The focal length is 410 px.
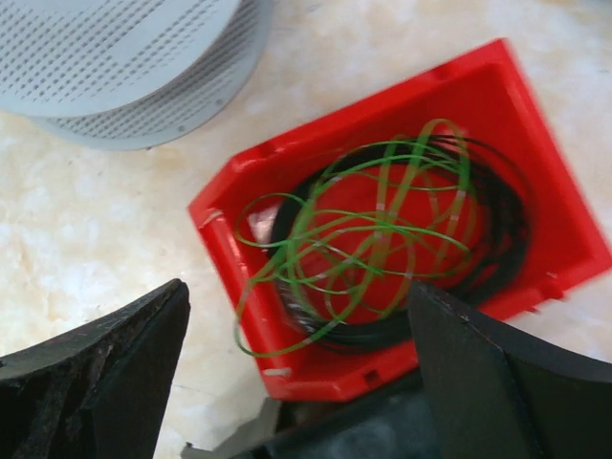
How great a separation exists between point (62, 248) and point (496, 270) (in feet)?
0.860

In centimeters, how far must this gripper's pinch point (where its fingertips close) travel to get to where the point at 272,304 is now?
8.4

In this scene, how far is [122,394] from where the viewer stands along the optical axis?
0.094 meters

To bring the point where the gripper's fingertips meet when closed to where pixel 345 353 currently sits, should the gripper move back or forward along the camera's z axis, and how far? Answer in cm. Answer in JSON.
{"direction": "forward", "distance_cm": 5.7}

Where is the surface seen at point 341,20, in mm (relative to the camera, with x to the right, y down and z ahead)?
(24, -140, 276)

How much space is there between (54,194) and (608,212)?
0.362 m

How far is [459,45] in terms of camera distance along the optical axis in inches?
10.74

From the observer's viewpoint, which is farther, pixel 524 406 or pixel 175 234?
pixel 175 234

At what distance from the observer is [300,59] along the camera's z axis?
0.902ft

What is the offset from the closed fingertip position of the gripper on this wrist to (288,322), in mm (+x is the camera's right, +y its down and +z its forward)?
(-8, 30, 80)

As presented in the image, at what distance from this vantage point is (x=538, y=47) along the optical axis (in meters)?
0.271

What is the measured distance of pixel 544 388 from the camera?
65 millimetres

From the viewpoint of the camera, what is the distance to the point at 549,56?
271 mm

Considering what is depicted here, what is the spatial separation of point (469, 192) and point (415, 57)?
98mm

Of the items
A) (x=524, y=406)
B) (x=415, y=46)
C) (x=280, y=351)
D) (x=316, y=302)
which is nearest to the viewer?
(x=524, y=406)

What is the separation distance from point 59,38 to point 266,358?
197 mm

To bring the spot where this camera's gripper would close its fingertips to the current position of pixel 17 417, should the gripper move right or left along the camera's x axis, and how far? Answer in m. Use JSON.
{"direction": "left", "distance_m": 0.040}

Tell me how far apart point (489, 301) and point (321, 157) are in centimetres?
11.1

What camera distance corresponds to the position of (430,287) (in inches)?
5.20

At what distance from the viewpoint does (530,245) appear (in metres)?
0.206

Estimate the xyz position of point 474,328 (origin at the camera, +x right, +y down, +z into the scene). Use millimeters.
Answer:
(39, 23, 96)

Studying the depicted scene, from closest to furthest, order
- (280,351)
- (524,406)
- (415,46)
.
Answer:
(524,406), (280,351), (415,46)

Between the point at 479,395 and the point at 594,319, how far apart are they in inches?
8.82

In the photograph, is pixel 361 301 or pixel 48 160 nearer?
pixel 361 301

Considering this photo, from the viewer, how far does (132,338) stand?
0.100 meters

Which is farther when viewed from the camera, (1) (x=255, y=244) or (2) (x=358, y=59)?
(2) (x=358, y=59)

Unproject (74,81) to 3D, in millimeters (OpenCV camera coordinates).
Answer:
(-117, -74, 209)
